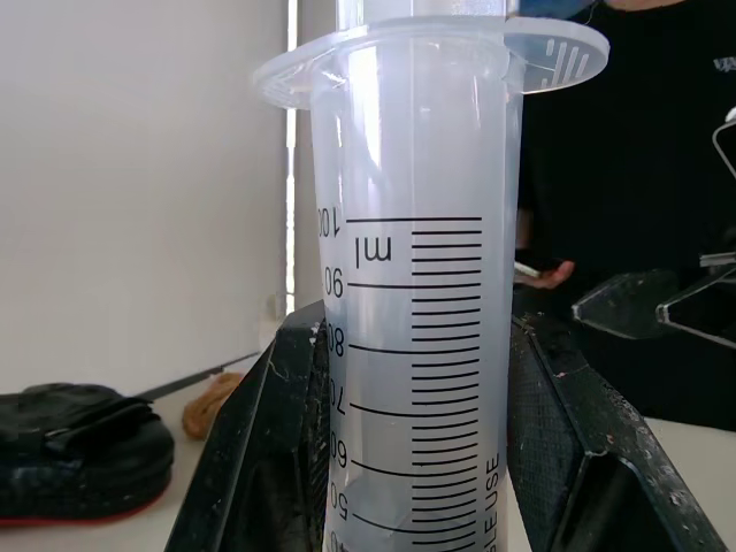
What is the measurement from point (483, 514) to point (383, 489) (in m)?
0.019

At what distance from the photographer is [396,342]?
0.074 m

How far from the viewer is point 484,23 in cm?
6.7

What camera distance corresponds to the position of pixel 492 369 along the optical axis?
0.252 ft

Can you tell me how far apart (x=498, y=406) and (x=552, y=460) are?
0.016 m

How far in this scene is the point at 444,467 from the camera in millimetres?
77

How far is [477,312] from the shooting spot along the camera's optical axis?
73 mm

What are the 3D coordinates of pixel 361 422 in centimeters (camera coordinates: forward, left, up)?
(7.9, 0.1, -2.5)

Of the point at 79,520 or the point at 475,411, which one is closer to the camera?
the point at 475,411

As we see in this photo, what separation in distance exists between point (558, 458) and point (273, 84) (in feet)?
0.271

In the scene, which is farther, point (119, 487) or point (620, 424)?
point (119, 487)

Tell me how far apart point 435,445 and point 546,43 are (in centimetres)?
6.8

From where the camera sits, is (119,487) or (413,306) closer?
(413,306)

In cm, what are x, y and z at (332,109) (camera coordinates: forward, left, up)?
(7.6, 0.5, 2.8)

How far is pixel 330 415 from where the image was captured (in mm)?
84

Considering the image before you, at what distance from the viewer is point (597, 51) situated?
0.075 meters

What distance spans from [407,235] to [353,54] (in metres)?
0.030

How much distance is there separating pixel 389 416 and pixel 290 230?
1000 mm

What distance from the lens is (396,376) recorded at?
75mm

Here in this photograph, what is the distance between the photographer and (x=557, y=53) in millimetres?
74

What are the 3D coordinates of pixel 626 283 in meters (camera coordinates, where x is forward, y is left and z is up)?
(0.189, -0.110, -0.003)
